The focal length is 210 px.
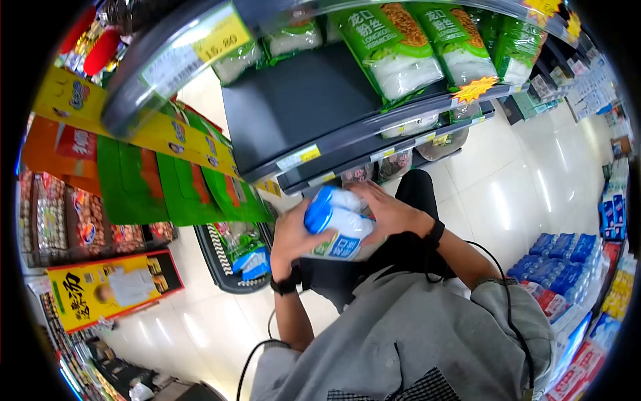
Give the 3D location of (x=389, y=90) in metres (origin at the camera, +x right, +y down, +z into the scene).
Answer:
(0.105, -0.209, 0.312)

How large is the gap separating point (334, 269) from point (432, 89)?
0.536 m

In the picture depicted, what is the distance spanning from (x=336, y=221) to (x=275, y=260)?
0.454 ft

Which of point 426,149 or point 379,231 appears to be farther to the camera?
point 426,149

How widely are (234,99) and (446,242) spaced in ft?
1.867

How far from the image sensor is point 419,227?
0.390 m

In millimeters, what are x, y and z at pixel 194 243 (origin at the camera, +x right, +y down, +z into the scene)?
(-1016, 271, 1274)

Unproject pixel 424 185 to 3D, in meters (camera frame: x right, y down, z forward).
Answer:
(0.359, -0.085, 0.725)

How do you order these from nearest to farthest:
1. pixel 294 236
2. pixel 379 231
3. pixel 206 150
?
pixel 206 150 < pixel 294 236 < pixel 379 231

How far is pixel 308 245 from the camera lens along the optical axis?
378 millimetres

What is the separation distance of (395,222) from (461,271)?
0.588ft

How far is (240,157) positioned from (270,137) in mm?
73

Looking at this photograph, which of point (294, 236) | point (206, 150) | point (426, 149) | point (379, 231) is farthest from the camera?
point (426, 149)

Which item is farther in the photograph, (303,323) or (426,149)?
(426,149)

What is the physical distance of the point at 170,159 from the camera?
184 millimetres

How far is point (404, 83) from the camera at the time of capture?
0.305 metres

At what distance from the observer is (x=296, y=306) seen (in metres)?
0.394

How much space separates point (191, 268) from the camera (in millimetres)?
1266

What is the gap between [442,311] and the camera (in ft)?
0.814

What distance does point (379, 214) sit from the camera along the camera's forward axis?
1.360 feet

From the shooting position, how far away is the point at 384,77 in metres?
0.303

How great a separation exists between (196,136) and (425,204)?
2.304 ft

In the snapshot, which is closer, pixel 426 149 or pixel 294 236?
pixel 294 236
